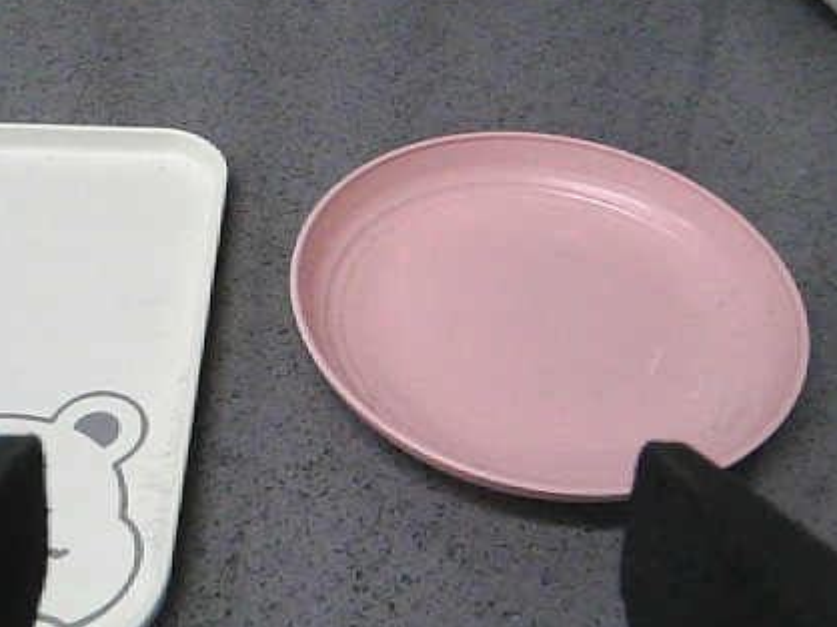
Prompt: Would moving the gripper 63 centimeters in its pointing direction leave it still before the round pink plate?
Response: No.

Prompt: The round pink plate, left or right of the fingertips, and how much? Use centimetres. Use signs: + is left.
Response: -8.2

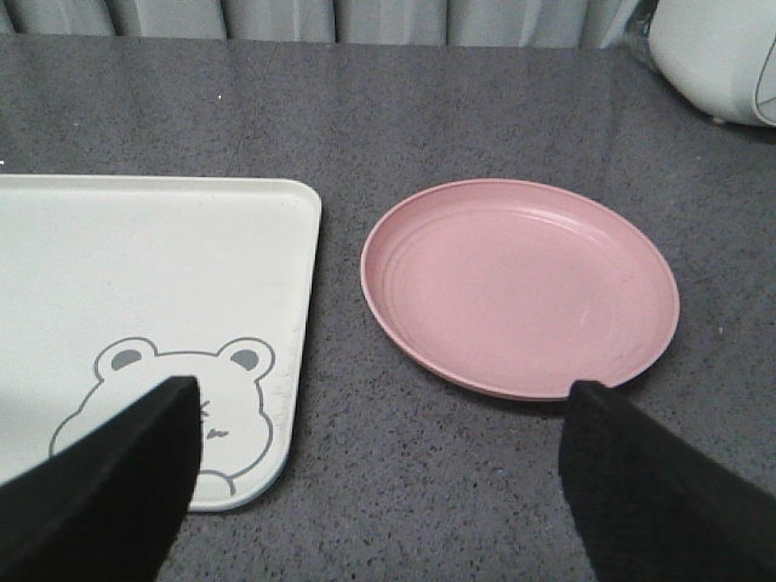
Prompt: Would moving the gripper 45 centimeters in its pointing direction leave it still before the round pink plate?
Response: No.

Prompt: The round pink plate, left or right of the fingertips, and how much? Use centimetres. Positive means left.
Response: -9.4

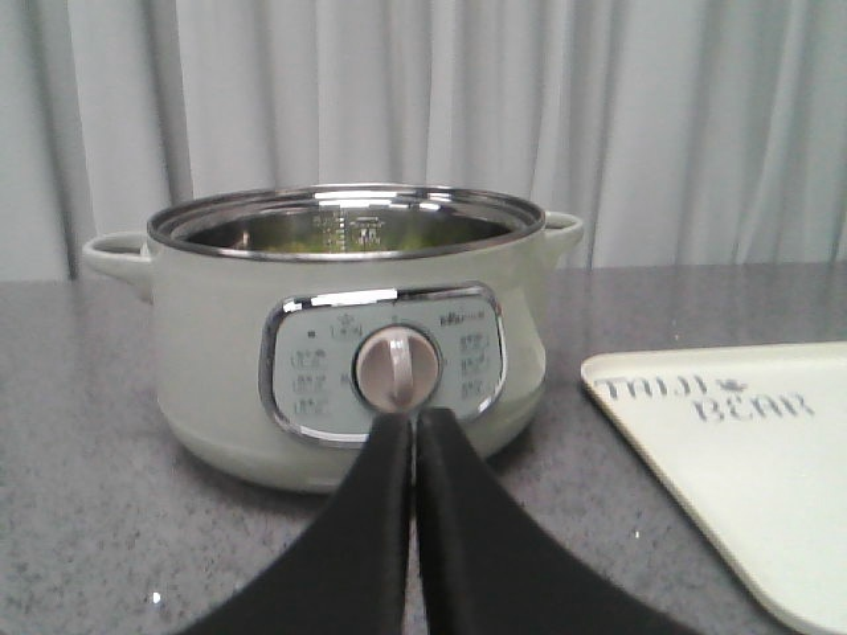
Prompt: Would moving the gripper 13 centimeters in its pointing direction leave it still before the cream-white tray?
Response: Yes.

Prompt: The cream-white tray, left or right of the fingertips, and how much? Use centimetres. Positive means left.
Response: -21.1

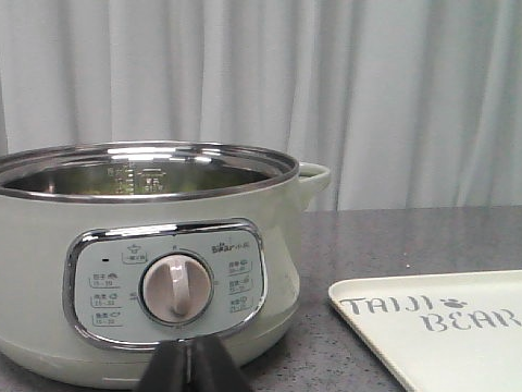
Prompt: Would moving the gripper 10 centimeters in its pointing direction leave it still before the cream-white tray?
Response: Yes.

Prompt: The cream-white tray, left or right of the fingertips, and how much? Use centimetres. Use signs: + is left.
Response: -21.2

